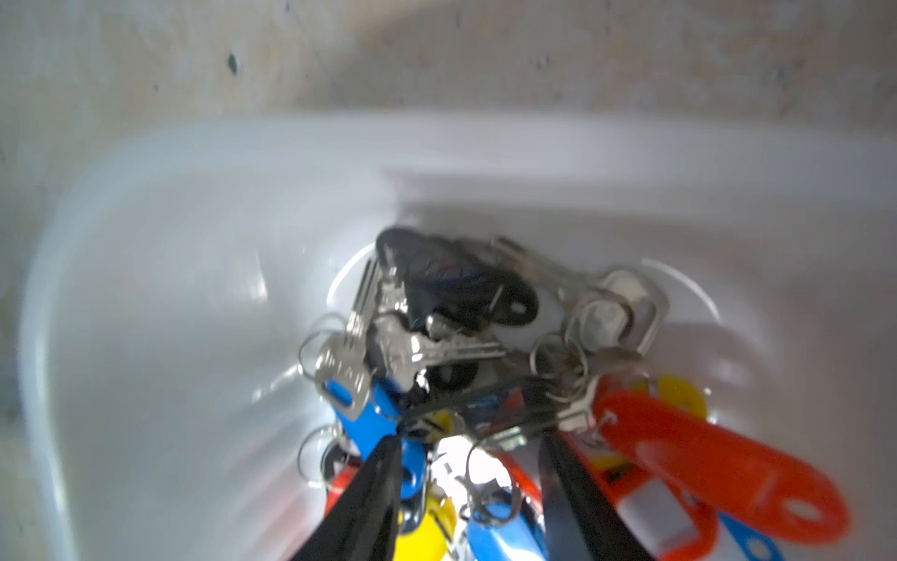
Ignoring sideways offset, the silver key located at 412,351 is ahead of the fingertips along the gripper's axis by 1.6 centimeters.
In the gripper frame, the vertical correction needed to align with the silver key located at 412,351 is 2.4 centimeters up.
To line up with the silver key located at 412,351, the gripper must shift left.
